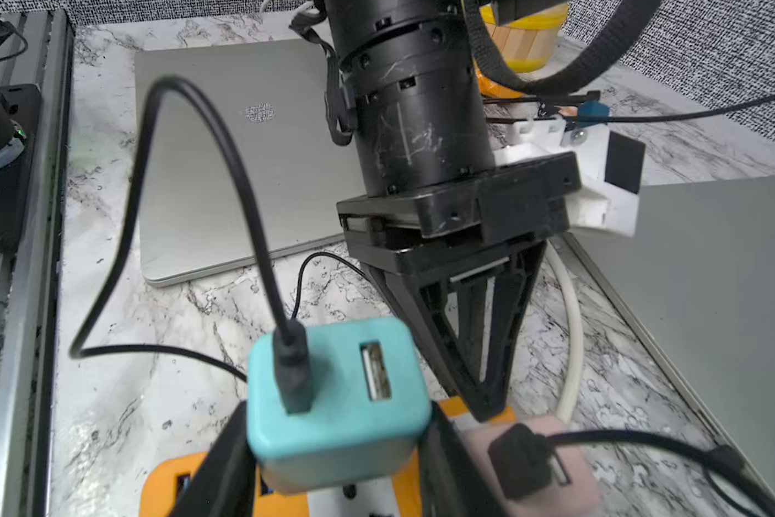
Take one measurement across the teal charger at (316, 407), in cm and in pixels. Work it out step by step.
Actual size ≈ 3.8 cm
Opposite edges: (246, 418), (426, 391)
Size in pixels = √((426 - 246)² + (418 - 391)²) = 182 px
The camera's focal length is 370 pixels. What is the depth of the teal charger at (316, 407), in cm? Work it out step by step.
Distance from the camera = focal length · actual size / size in pixels = 370 · 3.8 / 182 = 7.7 cm
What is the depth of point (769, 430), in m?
0.196
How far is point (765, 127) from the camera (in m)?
0.446
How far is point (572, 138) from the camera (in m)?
0.180
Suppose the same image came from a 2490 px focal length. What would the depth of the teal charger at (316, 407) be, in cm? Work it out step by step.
Distance from the camera = focal length · actual size / size in pixels = 2490 · 3.8 / 182 = 52.0 cm
